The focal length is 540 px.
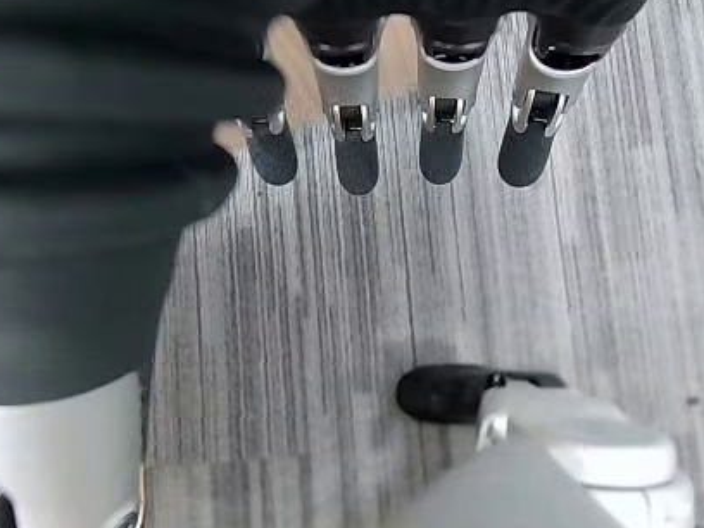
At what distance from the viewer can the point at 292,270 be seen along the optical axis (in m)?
0.650

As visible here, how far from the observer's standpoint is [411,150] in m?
0.658

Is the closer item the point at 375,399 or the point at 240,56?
the point at 240,56

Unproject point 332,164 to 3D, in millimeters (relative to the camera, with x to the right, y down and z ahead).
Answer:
(-25, -120, 667)

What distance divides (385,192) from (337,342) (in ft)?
0.610

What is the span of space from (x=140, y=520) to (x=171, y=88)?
7.8cm

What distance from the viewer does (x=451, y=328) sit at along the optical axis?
612 millimetres

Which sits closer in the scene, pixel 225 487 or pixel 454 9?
pixel 454 9

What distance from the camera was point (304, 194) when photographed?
2.183 feet

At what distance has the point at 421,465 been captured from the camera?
587mm

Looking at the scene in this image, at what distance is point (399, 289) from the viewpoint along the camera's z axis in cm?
62.8

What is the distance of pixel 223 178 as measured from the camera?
63 millimetres

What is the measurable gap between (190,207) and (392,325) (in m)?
0.571

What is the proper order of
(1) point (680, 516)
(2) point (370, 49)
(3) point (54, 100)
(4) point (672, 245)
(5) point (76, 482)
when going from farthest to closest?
(4) point (672, 245), (1) point (680, 516), (2) point (370, 49), (5) point (76, 482), (3) point (54, 100)

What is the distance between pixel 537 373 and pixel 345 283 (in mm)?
234

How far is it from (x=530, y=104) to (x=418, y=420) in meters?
0.495

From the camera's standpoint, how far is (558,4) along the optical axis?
0.082 metres

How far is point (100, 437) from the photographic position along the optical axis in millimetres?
62

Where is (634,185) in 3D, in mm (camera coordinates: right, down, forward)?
(309, -86, 619)

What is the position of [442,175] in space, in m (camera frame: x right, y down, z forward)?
(0.030, -0.030, 0.187)

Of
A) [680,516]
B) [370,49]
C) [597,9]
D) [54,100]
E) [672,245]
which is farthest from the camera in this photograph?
[672,245]

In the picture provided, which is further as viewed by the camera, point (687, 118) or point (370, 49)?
point (687, 118)

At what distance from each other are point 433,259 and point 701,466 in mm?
344
